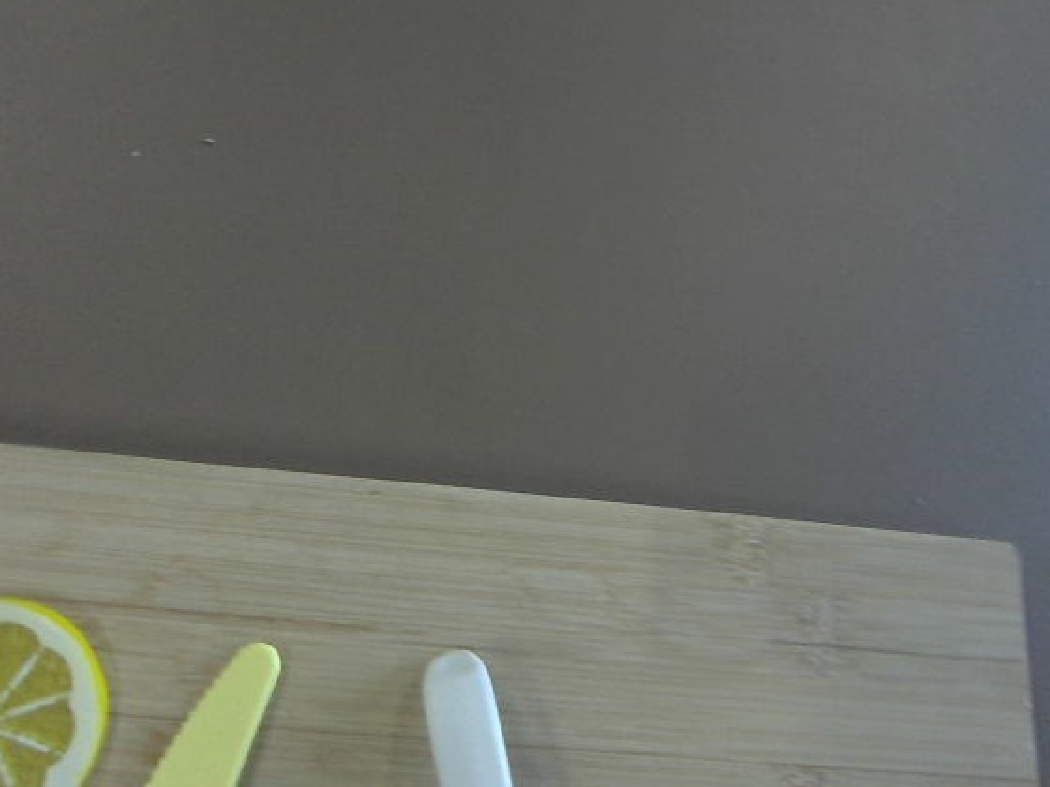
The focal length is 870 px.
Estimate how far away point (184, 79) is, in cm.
27.1
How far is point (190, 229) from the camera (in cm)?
25.7
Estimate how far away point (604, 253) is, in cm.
27.0
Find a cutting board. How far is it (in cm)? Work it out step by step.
Position in the image: (679, 647)
Opposite edges: (69, 616), (1029, 707)
Apparent size = sqrt((1029 - 69)**2 + (707 - 616)**2) = 964 px
True size ~ 24.3 cm
Depth = focal length * true size / apparent size = 870 * 24.3 / 964 = 21.9 cm
